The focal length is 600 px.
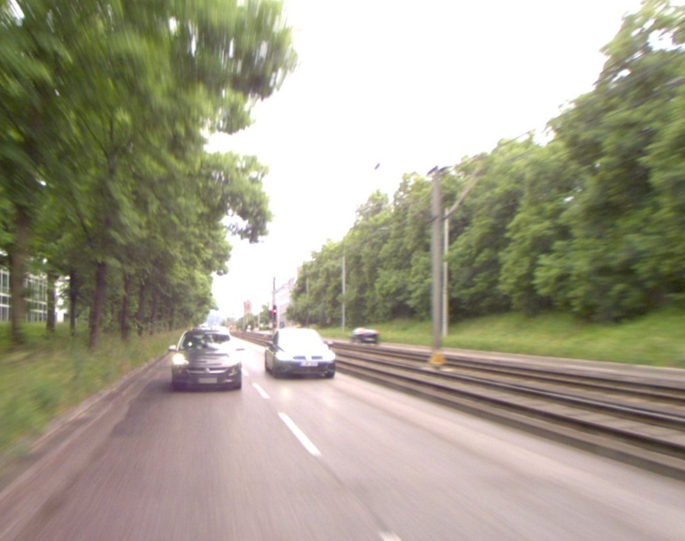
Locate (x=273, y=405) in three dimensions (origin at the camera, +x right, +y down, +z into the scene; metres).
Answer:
(-1.47, 2.74, 11.97)

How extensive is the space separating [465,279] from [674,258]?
71.3 feet

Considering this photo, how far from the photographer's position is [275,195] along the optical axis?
1900cm

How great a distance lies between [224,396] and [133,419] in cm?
345

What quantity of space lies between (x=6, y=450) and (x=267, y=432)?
408 cm

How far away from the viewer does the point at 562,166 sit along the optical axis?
44.3 meters

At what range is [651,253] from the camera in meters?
33.6

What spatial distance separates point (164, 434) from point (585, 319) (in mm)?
33572

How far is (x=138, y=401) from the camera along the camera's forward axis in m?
12.4

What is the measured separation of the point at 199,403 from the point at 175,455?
496 cm

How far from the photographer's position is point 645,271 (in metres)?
33.3

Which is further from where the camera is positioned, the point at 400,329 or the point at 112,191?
the point at 400,329

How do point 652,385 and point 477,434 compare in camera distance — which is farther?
point 652,385

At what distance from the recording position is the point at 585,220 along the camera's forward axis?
38365 mm

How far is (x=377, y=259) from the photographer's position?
78415 millimetres

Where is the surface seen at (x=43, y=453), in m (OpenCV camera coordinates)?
(-3.80, 2.30, 6.80)

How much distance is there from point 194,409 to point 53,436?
3878mm

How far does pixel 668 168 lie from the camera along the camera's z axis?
31.7 metres

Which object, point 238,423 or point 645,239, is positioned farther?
point 645,239

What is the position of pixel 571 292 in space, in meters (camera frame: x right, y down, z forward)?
(12.49, 1.47, 38.62)

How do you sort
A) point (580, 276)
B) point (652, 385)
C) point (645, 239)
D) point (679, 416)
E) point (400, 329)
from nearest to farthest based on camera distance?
point (679, 416) < point (652, 385) < point (645, 239) < point (580, 276) < point (400, 329)

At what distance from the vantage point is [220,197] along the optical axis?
1879 cm

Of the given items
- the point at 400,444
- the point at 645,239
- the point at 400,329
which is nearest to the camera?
the point at 400,444
